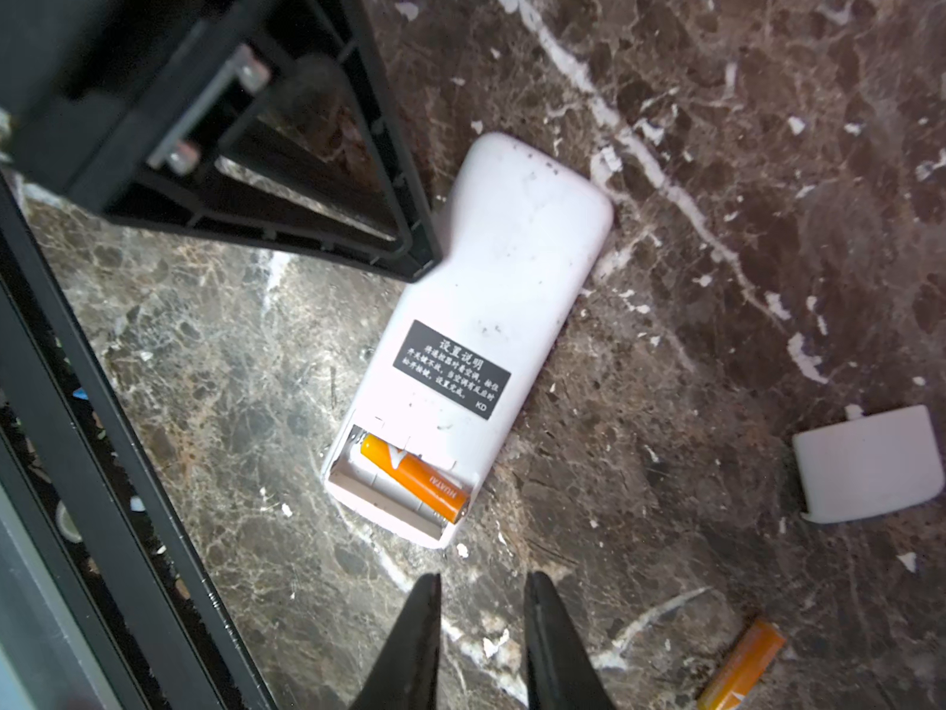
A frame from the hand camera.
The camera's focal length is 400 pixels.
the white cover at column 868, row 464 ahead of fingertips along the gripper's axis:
5.4 centimetres
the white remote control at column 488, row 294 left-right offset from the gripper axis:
0.5 centimetres right
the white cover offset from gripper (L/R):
14.6 centimetres right
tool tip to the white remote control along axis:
6.9 centimetres
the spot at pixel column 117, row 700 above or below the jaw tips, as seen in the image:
below
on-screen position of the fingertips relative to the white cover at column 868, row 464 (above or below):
below
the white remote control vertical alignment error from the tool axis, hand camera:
4.8 centimetres up
